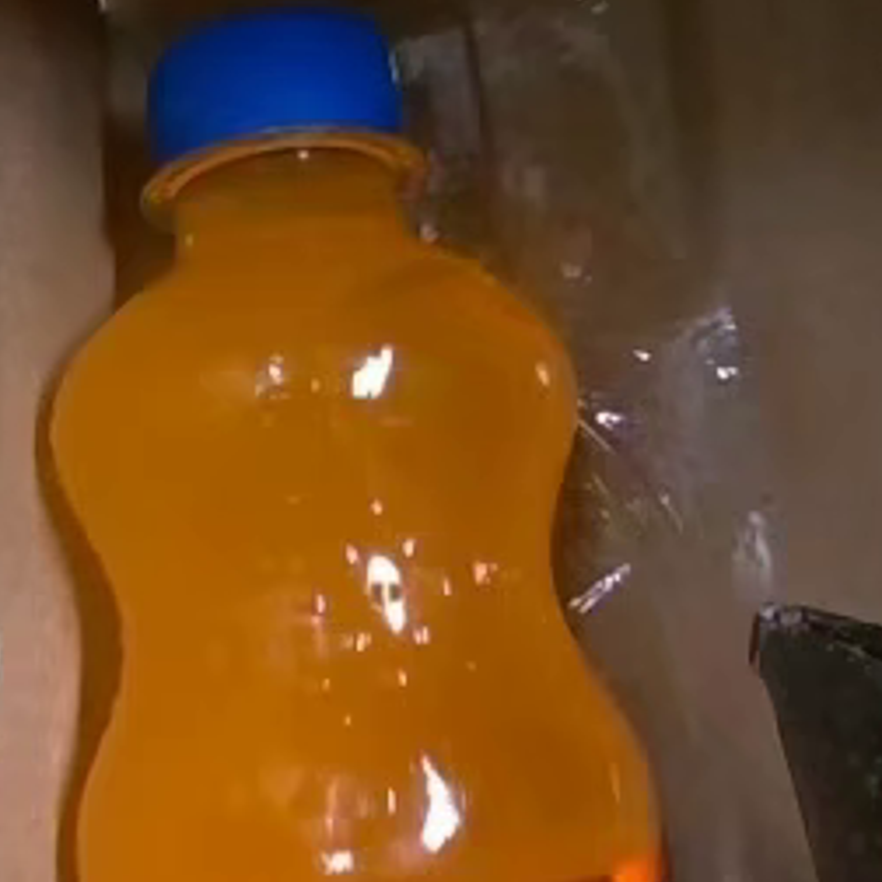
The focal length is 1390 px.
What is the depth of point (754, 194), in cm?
15.8
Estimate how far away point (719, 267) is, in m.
0.159
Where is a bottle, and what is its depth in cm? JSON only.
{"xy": [358, 855], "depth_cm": 12.5}
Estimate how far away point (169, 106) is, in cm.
15.2
